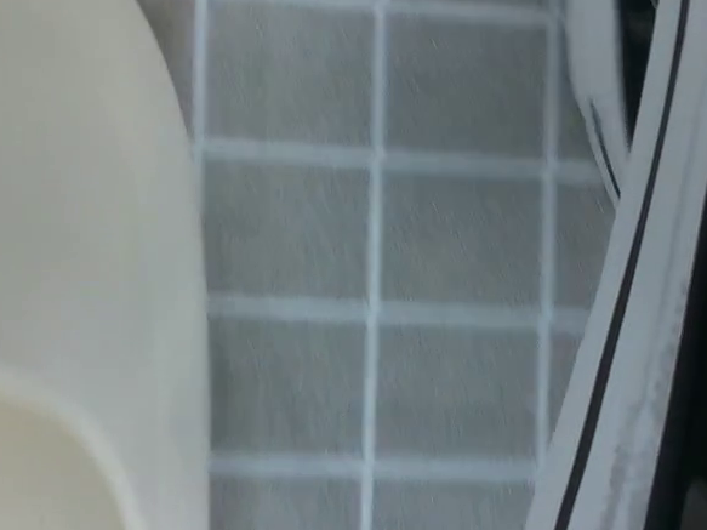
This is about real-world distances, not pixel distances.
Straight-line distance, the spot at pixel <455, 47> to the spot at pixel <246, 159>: 0.07 m.
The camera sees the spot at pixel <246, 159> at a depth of 0.29 m.
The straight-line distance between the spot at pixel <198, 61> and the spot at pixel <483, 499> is 0.14 m.
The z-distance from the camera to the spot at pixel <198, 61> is 0.29 m.
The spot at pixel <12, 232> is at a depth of 0.21 m.
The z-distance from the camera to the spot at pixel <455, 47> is 0.30 m.
